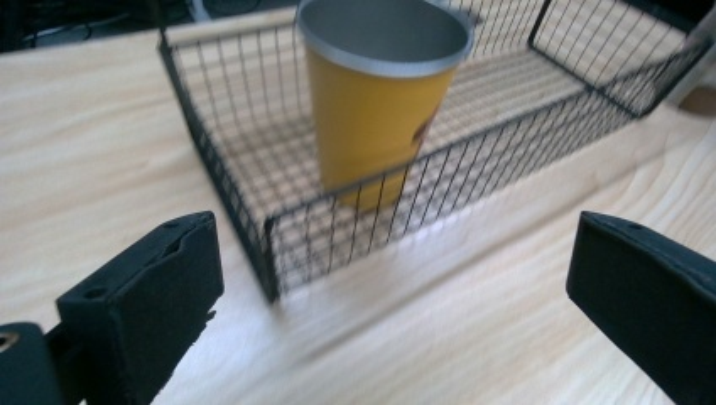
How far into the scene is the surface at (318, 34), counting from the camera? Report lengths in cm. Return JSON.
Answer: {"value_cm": 20.0}
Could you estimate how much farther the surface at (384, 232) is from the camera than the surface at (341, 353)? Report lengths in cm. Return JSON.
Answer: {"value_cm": 4.8}
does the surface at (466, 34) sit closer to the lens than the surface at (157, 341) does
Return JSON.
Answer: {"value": false}
